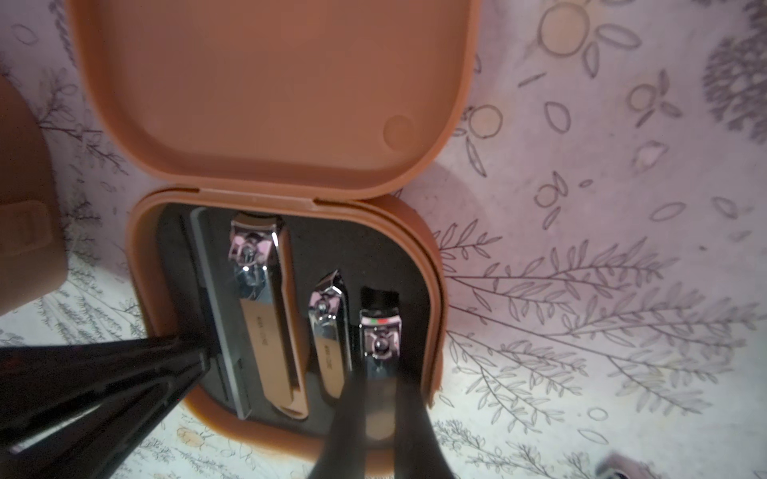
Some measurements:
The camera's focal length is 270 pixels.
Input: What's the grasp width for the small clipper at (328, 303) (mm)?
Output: 12 millimeters
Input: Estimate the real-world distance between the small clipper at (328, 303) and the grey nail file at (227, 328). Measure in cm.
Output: 5 centimeters
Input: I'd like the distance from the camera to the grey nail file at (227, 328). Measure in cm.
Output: 10 centimeters
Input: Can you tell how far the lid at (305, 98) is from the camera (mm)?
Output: 71 millimeters
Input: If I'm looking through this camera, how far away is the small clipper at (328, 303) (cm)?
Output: 9 centimeters
